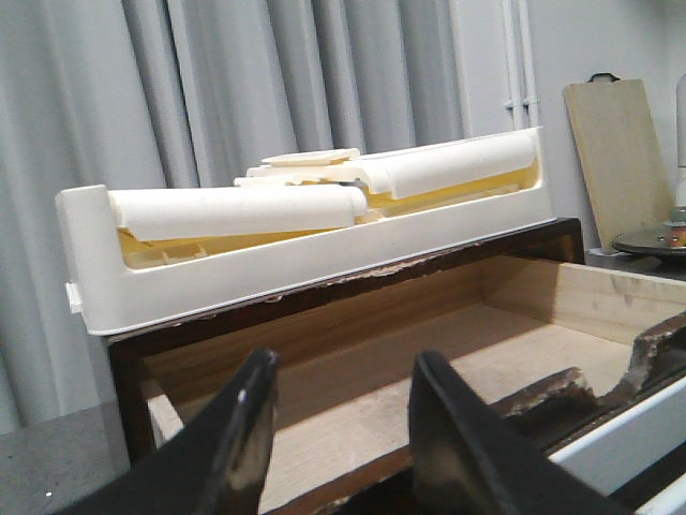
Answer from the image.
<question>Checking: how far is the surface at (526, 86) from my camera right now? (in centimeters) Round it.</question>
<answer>111</answer>
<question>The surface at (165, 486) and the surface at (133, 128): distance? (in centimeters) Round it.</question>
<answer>74</answer>
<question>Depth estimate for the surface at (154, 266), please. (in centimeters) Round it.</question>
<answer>27</answer>
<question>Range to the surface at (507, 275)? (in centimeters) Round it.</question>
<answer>46</answer>
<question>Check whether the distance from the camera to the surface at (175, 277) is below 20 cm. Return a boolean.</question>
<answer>false</answer>
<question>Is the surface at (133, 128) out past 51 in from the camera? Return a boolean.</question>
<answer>false</answer>
